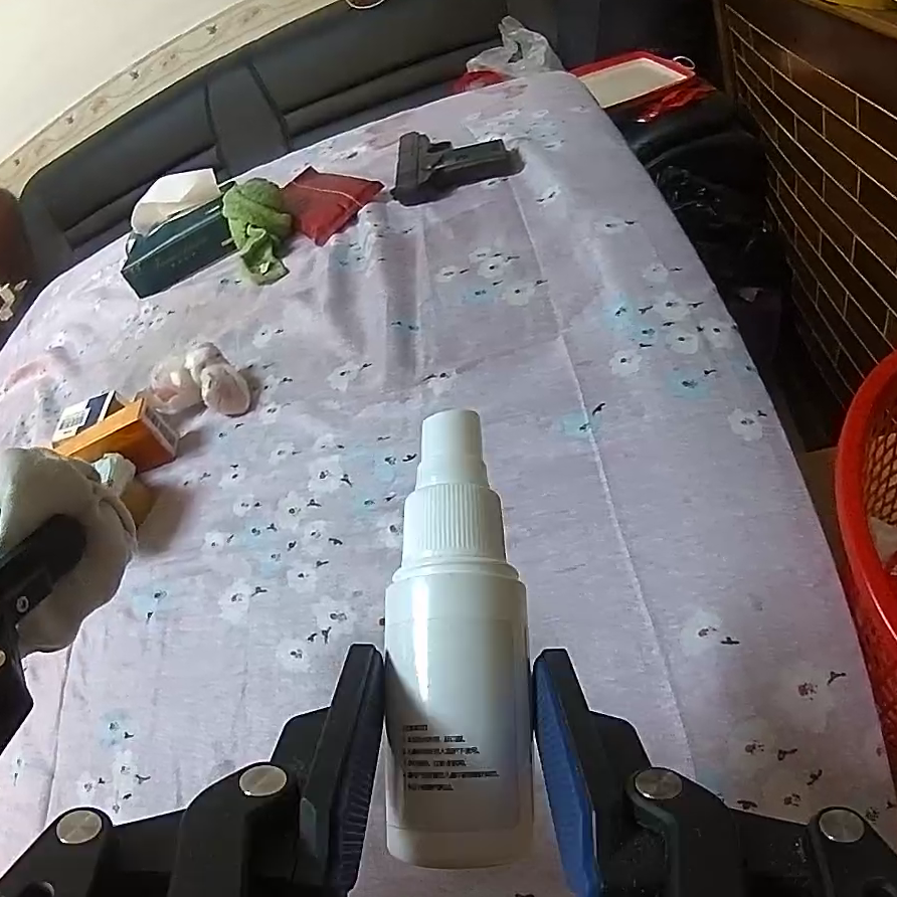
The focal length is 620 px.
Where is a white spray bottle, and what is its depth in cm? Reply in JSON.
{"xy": [460, 665], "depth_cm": 10.7}
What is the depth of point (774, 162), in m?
0.852
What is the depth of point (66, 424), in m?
0.435
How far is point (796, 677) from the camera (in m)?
0.204
